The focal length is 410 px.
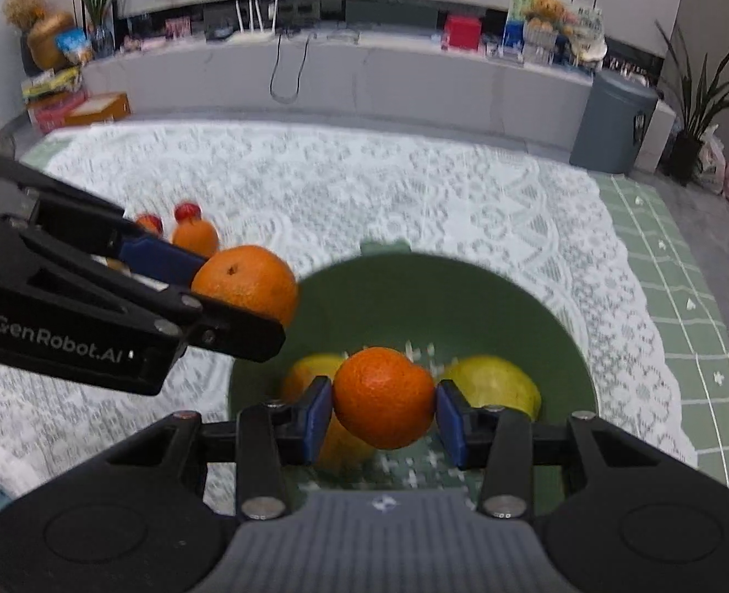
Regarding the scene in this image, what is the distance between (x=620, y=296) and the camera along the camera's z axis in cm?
36.0

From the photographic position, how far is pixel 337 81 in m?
1.47

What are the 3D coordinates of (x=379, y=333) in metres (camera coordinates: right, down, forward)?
(0.011, 0.026, 0.295)

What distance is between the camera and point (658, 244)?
0.42 m

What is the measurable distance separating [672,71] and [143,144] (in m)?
1.97

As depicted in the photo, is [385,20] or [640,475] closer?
[640,475]

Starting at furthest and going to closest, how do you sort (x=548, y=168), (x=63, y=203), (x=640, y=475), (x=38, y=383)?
(x=548, y=168) → (x=38, y=383) → (x=63, y=203) → (x=640, y=475)

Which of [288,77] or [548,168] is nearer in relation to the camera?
[548,168]

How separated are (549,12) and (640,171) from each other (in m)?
0.77

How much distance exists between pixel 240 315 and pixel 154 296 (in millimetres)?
38

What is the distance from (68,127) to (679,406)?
241.2 cm

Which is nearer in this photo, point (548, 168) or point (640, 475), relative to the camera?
point (640, 475)

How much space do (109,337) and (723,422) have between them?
17.04 inches

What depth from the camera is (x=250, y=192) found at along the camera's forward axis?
461 mm

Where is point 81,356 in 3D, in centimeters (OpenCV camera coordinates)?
(-6.8, 1.4, 8.1)

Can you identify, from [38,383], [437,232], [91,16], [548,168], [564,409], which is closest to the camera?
[564,409]

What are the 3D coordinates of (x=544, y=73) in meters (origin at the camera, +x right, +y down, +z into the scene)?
(0.664, -0.834, 1.273)

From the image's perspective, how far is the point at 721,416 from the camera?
0.26 m

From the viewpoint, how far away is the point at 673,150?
135.5 centimetres

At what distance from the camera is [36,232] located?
9.4 centimetres

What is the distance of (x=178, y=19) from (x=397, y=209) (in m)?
1.99

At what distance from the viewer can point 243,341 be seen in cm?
14.5

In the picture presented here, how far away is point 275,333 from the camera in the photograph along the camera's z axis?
15.7 centimetres
